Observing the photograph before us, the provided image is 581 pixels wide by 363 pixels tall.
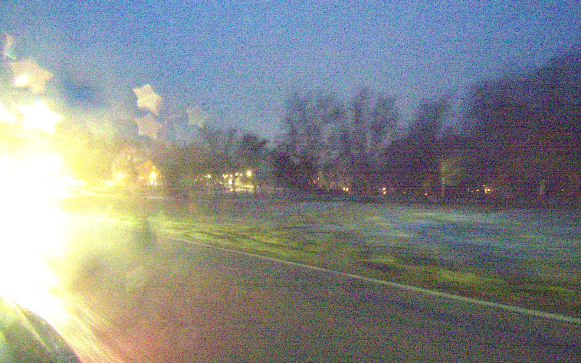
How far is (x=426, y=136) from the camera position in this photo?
2452 cm

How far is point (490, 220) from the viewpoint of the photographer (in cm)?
1045

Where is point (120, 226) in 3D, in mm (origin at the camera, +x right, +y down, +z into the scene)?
(-6573, 1757, 11972)

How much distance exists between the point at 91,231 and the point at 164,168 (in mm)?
42116

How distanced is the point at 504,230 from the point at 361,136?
61.2ft

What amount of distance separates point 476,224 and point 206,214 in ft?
36.4

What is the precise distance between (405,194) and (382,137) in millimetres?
50188

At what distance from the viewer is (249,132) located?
35.3m

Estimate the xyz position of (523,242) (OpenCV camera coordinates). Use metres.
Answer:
(4.97, 1.26, 6.32)

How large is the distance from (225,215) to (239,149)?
24.4m

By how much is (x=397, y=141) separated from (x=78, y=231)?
78.0 ft

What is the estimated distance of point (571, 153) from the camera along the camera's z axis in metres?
17.1

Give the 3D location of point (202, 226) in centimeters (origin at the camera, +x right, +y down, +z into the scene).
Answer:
(-293, 156, 1057)

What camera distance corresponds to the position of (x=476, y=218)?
10911 mm

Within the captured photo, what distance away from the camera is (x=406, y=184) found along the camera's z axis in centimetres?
7258

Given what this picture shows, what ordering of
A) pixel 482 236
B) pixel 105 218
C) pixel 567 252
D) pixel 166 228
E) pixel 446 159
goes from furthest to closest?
pixel 446 159, pixel 105 218, pixel 166 228, pixel 482 236, pixel 567 252

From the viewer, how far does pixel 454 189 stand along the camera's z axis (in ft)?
223

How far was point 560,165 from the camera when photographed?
17.2m

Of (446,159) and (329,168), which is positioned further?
(329,168)

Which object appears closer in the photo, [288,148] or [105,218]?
[105,218]

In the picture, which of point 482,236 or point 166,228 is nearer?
point 482,236

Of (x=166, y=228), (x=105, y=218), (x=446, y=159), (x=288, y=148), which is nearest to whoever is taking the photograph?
(x=166, y=228)

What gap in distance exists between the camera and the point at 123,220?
13349mm
